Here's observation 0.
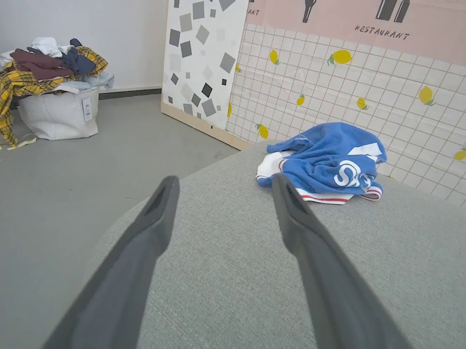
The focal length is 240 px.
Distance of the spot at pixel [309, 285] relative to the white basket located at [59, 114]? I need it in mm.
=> 1291 millimetres
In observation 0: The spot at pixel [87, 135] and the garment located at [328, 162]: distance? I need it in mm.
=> 1188 millimetres
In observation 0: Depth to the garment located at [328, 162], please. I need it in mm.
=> 369 millimetres
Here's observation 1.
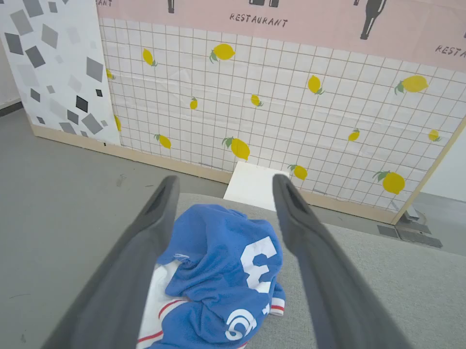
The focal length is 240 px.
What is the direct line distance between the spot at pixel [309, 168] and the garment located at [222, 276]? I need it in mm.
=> 735 millimetres
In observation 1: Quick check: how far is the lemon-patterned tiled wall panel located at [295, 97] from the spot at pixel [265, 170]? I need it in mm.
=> 312 millimetres
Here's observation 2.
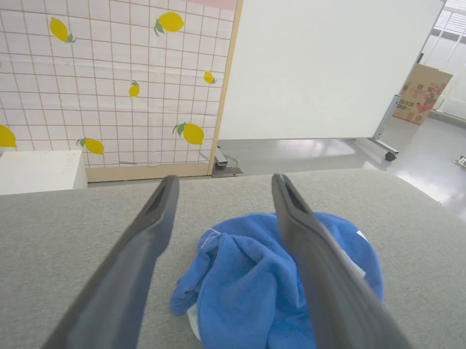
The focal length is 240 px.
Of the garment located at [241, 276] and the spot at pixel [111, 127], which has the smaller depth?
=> The garment located at [241, 276]
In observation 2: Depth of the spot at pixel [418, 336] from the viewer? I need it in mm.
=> 245 millimetres
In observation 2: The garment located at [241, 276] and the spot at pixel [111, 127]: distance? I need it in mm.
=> 717 millimetres
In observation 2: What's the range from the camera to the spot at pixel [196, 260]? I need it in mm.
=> 203 millimetres
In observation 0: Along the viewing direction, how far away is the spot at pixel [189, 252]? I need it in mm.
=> 273 millimetres
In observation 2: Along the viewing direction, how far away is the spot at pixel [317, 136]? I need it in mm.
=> 1394 millimetres
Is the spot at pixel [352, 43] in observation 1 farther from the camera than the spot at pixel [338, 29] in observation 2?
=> No
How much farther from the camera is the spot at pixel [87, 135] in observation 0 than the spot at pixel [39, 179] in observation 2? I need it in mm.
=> 542 millimetres
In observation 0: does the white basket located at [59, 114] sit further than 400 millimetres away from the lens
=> Yes
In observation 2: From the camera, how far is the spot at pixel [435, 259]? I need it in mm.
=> 348 millimetres
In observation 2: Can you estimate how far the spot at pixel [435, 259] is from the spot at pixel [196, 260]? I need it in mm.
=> 353 millimetres
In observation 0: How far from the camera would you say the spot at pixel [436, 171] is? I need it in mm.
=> 873 millimetres
